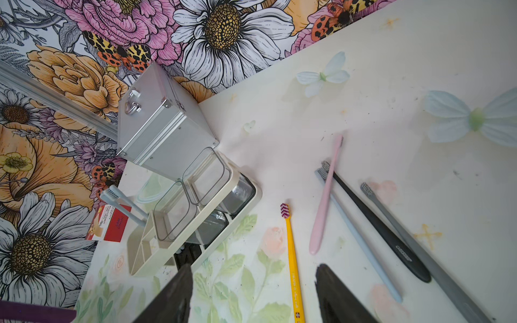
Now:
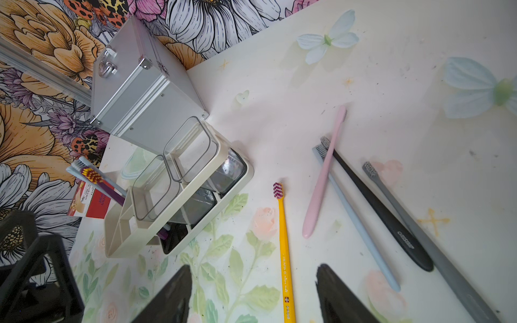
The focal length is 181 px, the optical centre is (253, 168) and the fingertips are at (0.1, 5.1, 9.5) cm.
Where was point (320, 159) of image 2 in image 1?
[322, 181]
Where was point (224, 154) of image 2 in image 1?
[236, 179]
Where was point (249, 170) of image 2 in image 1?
[257, 192]
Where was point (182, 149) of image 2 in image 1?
[197, 175]
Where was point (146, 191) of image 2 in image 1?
[165, 214]
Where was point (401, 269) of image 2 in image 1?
[402, 282]
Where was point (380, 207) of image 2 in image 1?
[378, 224]
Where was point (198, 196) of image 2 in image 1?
[211, 217]
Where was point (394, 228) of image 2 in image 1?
[392, 243]
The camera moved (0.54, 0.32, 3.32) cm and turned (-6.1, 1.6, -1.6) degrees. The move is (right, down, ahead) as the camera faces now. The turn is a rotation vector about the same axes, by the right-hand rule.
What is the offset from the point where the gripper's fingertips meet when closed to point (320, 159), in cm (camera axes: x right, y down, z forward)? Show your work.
Match in image 1: (322, 181)
Lens distortion: small
Without the rotation = (322, 181) rotated by (6.1, -1.6, 1.6) degrees = (316, 163)
Disparity in x = 316 - 320 = -4 px, too small to triangulate
Depth ≈ 27.4 cm
Right of the camera ≈ 10.1 cm
Down from the camera ≈ -1.2 cm
From the fingertips = (right, down, depth) - fingertips = (10.1, -1.2, 27.4) - (0.1, 5.1, 9.5) = (10.0, -6.3, 17.9) cm
Between the fingers? no
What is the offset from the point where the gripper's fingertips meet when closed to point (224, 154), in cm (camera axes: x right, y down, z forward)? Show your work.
Match in image 1: (236, 179)
Lens distortion: small
Without the rotation = (236, 179) rotated by (6.1, -1.6, 1.6) degrees = (231, 159)
Disparity in x = 231 - 224 = 7 px, too small to triangulate
Depth ≈ 25.4 cm
Right of the camera ≈ -4.1 cm
Down from the camera ≈ -1.8 cm
From the fingertips = (right, down, depth) - fingertips = (-4.1, -1.8, 25.4) - (0.1, 5.1, 9.5) = (-4.2, -6.9, 15.9) cm
Between the fingers? no
